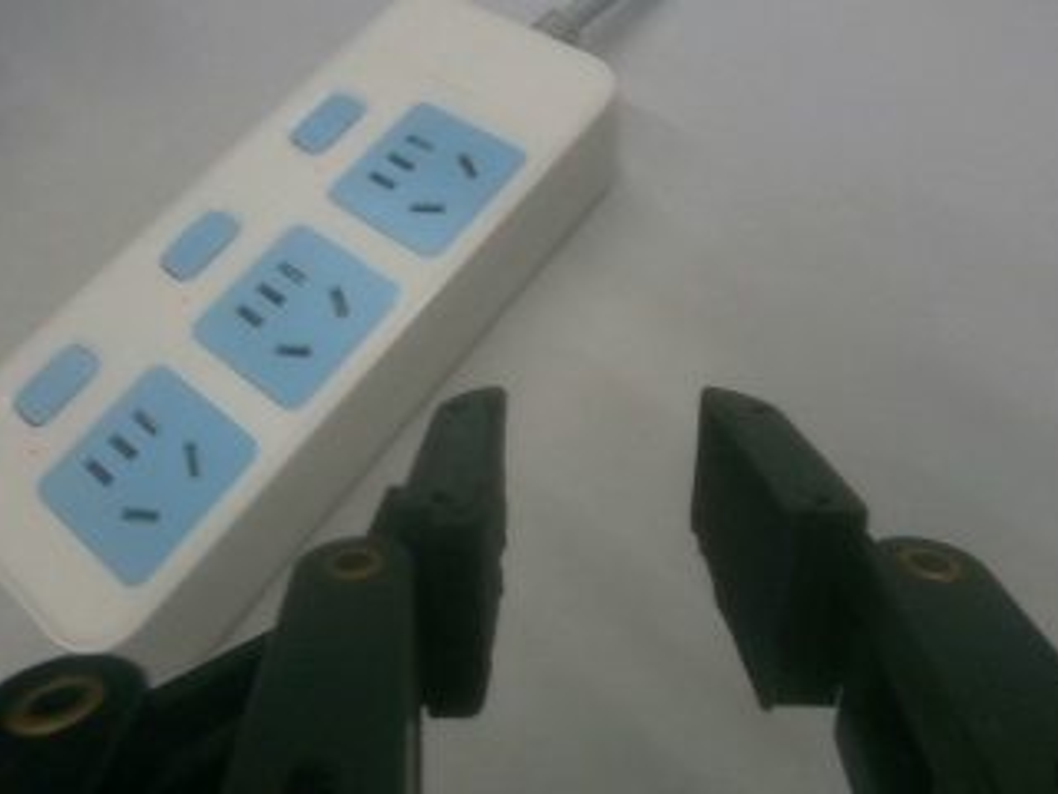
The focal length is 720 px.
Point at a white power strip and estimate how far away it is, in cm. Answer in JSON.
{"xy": [143, 464], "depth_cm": 13.9}
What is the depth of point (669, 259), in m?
0.180
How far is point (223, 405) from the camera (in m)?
0.143
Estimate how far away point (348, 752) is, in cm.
4.9
